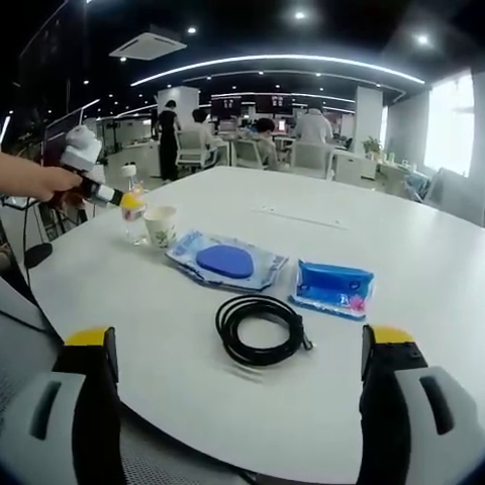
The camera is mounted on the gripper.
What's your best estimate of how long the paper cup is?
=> 3.4 inches
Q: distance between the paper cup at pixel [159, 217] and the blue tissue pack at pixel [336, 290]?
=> 14.3 inches
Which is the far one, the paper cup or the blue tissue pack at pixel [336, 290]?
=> The paper cup
